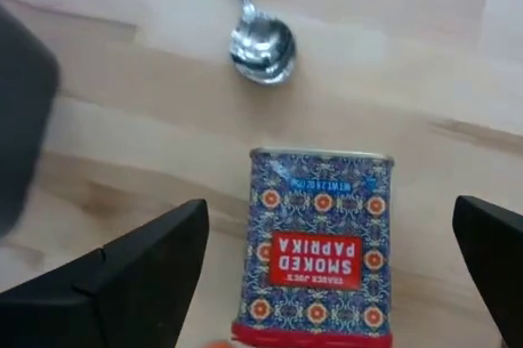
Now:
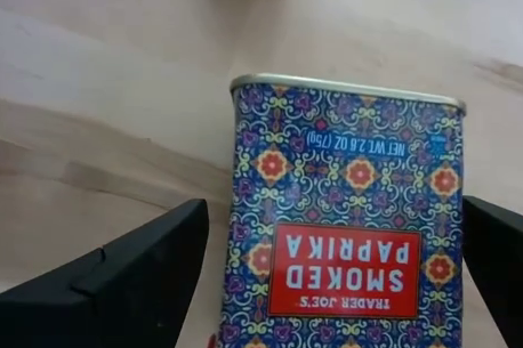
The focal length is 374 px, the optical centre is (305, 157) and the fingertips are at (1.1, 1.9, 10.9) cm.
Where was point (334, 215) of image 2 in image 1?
[308, 227]
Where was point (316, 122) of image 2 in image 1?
[296, 173]
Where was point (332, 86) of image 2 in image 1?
[304, 151]
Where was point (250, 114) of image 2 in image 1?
[258, 170]
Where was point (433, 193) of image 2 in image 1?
[369, 213]
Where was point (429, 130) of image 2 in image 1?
[365, 174]
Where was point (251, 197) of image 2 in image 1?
[259, 217]
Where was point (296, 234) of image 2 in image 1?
[285, 238]
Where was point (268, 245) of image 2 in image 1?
[269, 244]
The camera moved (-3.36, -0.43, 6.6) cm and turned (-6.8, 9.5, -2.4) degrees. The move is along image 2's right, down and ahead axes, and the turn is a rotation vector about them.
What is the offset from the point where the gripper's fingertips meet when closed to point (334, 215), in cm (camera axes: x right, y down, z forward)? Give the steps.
Same point in image 1: (308, 227)
Lens distortion: small
Without the rotation = (308, 227) rotated by (6.8, -9.5, 2.4) degrees = (244, 181)
Parallax in x = 244 − 334 = -90 px
Pixels from centre = 244 − 305 = -61 px
Depth = (focal length × move right − pixels from centre × move ahead) ÷ parallax = (374 × (-3.36) − (-61) × 6.6) ÷ (-90) = (-1256.64 − (-402.6)) ÷ (-90) = -854.04 ÷ (-90) = 9.5 cm
Right of the camera = (x − centre x) × depth ÷ focal length = (334 − 305) × 9.5 ÷ 374 = 0.7 cm
Down from the camera = (y − centre y) × depth ÷ focal length = (215 − 157) × 9.5 ÷ 374 = 1.5 cm
From the fingertips = (right, down, depth) − fingertips = (0.7, 1.5, 9.5) − (1.1, 1.9, 10.9) = (-0.4, -0.4, -1.4) cm
Between the fingers? yes
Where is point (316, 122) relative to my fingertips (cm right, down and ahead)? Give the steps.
Same point in image 1: (296, 173)
Lens distortion: small
Without the rotation = (296, 173) rotated by (6.8, -9.5, 2.4) degrees = (233, 127)
Parallax in x = 233 − 316 = -83 px
Pixels from centre = 233 − 305 = -72 px
Depth = (focal length × move right − pixels from centre × move ahead) ÷ parallax = (374 × (-3.36) − (-72) × 6.6) ÷ (-83) = (-1256.64 − (-475.2)) ÷ (-83) = -781.44 ÷ (-83) = 9.4 cm
Right of the camera = (x − centre x) × depth ÷ focal length = (316 − 305) × 9.4 ÷ 374 = 0.3 cm
Down from the camera = (y − centre y) × depth ÷ focal length = (122 − 157) × 9.4 ÷ 374 = -0.9 cm
From the fingertips = (right, down, depth) − fingertips = (0.3, -0.9, 9.4) − (1.1, 1.9, 10.9) = (-0.8, -2.8, -1.5) cm
Between the fingers? no
